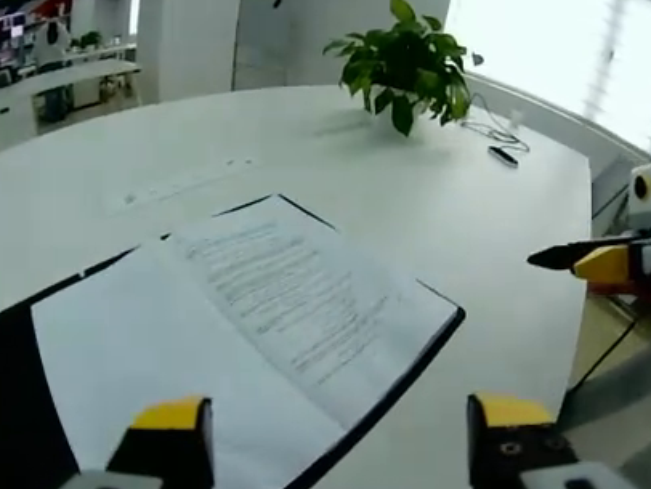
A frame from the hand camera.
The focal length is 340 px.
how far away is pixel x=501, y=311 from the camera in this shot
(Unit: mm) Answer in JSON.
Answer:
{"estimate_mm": 358}
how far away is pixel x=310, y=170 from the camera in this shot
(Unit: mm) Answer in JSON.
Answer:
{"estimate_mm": 596}
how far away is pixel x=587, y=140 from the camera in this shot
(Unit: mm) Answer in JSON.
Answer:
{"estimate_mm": 1653}
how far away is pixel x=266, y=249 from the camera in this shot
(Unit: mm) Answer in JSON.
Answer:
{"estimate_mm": 385}
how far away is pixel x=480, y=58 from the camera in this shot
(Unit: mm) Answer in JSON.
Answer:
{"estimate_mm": 756}
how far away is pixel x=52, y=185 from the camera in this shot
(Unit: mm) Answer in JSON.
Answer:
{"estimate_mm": 464}
